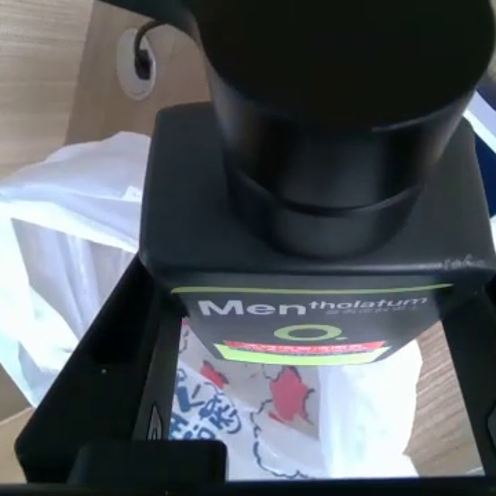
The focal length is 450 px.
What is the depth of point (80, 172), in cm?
27.3
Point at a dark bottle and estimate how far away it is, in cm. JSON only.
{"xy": [317, 245], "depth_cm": 7.2}
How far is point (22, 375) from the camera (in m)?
0.324
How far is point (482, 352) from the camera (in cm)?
9.0
